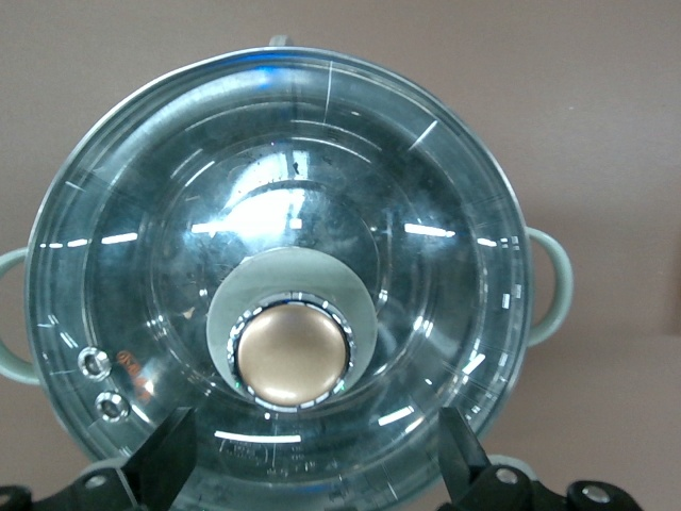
**What is the depth value of the tan knob at pixel (291, 357)?**
144 mm

**The point at (132, 225) or the point at (316, 279): which one is nearer the camera?**
the point at (316, 279)

**Compare the depth of the point at (490, 84) and the point at (270, 87). Which is farther?**
the point at (490, 84)

**How far is the point at (329, 59) from me, looking through this camera?**
184 mm

**Report the depth value at the point at (5, 183).**
300 mm

